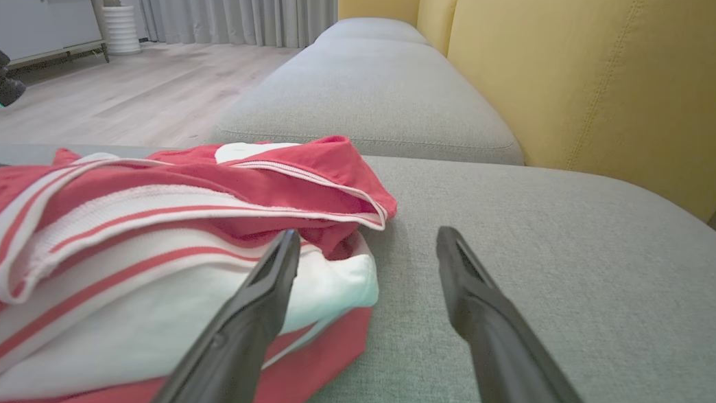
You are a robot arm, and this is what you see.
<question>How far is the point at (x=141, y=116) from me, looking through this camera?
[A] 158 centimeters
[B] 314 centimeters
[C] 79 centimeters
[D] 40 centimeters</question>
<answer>[A]</answer>
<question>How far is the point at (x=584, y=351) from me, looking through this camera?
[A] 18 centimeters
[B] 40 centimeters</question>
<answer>[A]</answer>
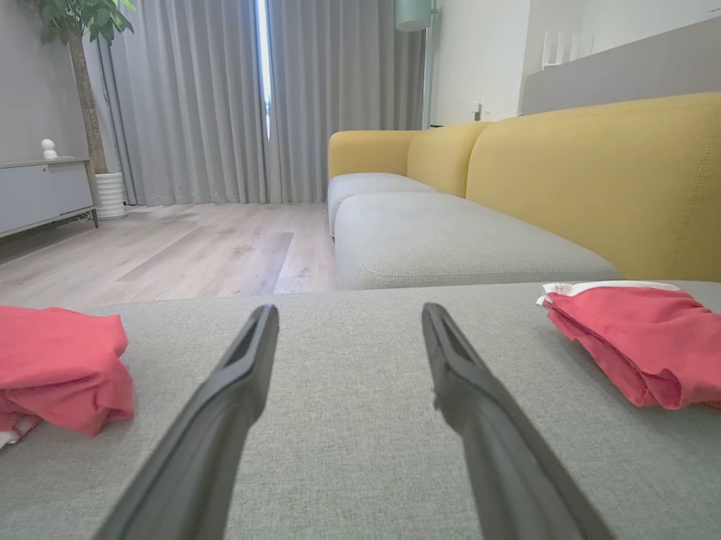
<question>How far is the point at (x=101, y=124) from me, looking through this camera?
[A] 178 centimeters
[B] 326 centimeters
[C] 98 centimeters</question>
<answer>[B]</answer>
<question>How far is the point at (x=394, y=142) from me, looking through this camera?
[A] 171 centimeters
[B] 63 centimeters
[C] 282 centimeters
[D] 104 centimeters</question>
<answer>[C]</answer>
